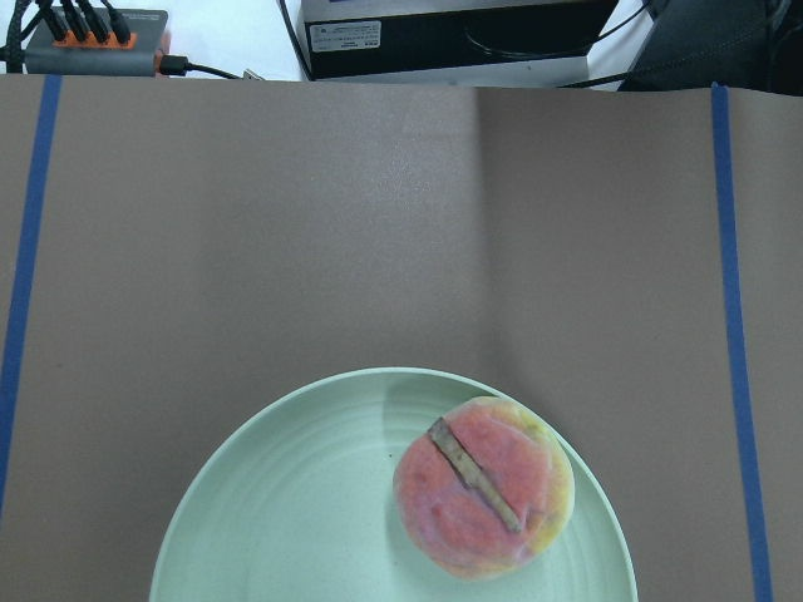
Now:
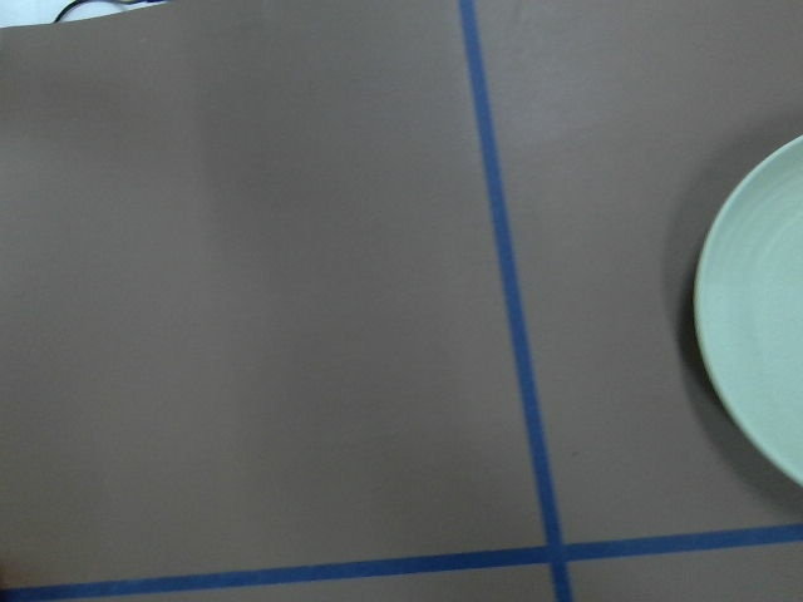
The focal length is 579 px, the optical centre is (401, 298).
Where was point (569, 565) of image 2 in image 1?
out of view
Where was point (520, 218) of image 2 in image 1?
[27, 412]
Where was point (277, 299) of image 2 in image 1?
out of view
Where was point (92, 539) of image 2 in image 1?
out of view
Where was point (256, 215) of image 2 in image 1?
out of view
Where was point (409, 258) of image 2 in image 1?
out of view
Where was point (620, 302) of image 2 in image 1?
[117, 535]
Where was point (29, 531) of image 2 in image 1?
out of view
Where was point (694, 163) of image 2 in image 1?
[239, 379]
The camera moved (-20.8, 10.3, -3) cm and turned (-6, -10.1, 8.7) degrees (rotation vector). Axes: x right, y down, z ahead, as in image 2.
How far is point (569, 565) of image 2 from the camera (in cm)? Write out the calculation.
Match in image 1: out of view, so can't triangulate
Depth by eye: about 34.6 cm
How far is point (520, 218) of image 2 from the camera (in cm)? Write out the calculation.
Match in image 1: (27, 412)
Lens distortion: small
With the camera's turn undone = (27, 412) rotated by (6, 10.1, -8.7) degrees = (177, 385)
Parallax in x = 177 - 520 = -343 px
Pixels from centre = 177 - 401 = -224 px
Depth = (focal length * move right - pixels from centre * move ahead) / parallax = (579 * (-20.8) - (-224) * (-3)) / (-343) = (-12043.2 - 672) / (-343) = -12715.2 / (-343) = 37.1 cm
